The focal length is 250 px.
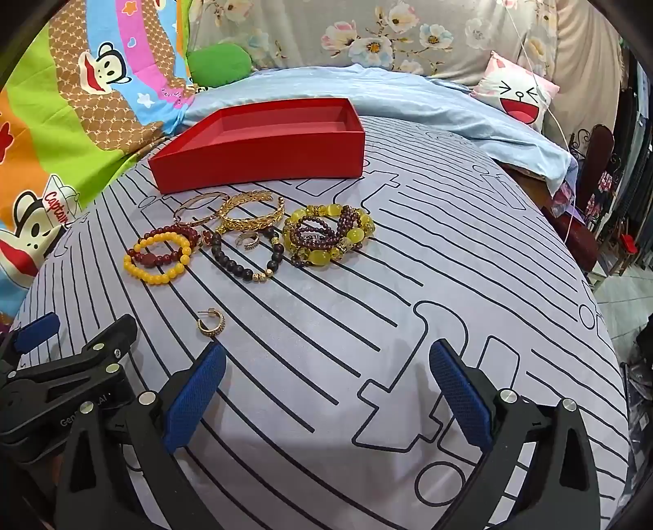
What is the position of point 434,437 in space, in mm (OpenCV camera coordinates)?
(52, 79, 96)

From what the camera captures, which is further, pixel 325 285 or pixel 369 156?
pixel 369 156

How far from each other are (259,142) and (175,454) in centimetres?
25.3

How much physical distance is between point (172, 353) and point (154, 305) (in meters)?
0.046

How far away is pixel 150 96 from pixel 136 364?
731mm

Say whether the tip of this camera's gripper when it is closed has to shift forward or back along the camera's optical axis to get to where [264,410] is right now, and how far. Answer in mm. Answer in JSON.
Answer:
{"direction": "back", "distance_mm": 20}

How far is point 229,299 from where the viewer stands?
15.6 cm

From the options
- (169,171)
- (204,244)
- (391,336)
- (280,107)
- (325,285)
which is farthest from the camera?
(280,107)

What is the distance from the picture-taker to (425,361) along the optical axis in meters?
0.125

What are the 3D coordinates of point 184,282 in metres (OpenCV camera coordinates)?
(-0.106, 0.006, 0.165)

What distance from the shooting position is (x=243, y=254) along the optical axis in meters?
0.183

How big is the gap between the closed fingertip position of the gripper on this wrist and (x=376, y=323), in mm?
31

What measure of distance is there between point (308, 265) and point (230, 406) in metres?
0.104

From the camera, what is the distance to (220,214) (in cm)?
19.6

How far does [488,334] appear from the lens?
132mm

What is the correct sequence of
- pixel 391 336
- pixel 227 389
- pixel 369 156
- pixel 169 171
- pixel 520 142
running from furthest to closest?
1. pixel 520 142
2. pixel 369 156
3. pixel 169 171
4. pixel 391 336
5. pixel 227 389

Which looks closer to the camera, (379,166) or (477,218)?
(477,218)

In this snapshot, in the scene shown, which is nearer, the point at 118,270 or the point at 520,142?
the point at 118,270

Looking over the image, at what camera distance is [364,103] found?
48.3 centimetres

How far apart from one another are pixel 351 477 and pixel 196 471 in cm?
7.5

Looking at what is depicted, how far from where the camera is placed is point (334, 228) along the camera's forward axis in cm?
20.0

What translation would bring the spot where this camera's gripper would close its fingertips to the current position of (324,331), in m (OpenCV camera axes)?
(-0.003, -0.004, 0.011)

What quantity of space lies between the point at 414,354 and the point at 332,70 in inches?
49.78

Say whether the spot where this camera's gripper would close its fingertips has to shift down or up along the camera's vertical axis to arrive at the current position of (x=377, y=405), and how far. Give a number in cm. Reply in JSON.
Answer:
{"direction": "down", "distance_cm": 2.8}

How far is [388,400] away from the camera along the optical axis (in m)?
0.112

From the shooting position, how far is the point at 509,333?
0.427 ft

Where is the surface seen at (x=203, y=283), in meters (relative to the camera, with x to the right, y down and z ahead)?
(-0.089, 0.006, 0.165)
